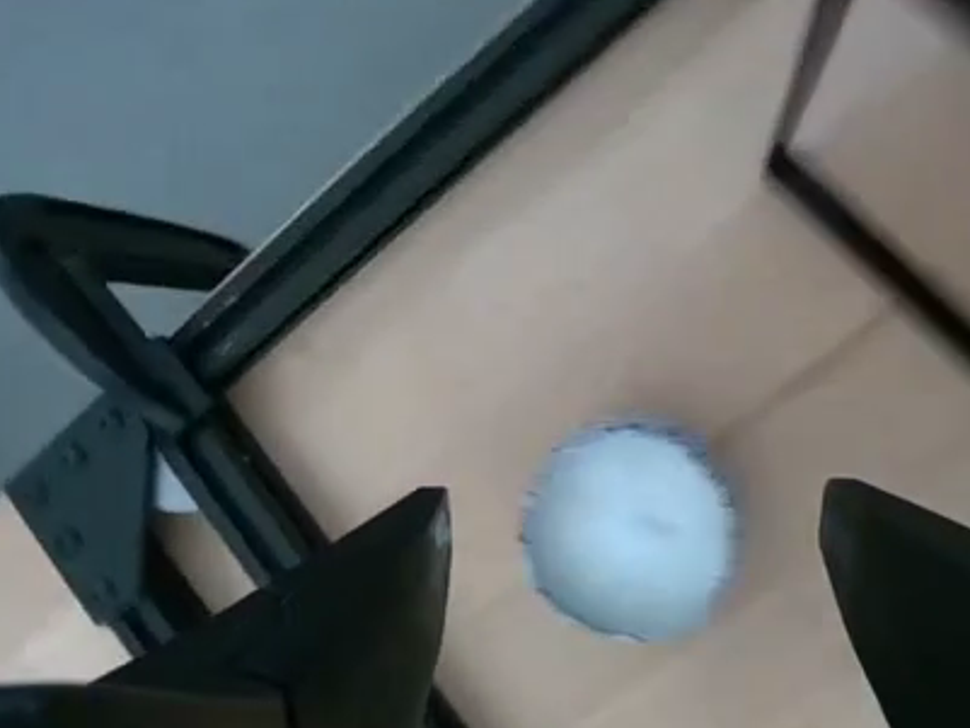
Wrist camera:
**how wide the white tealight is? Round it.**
6 cm

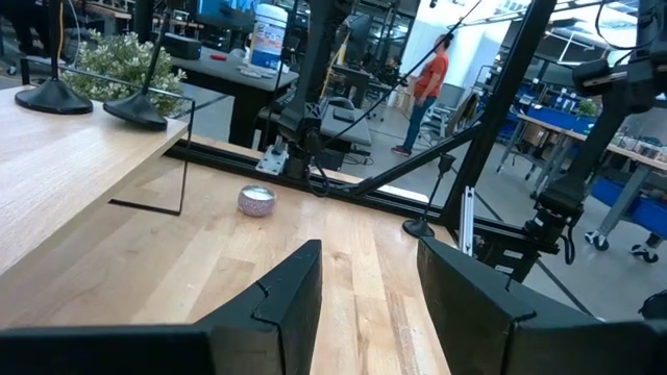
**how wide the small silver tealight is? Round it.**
6 cm

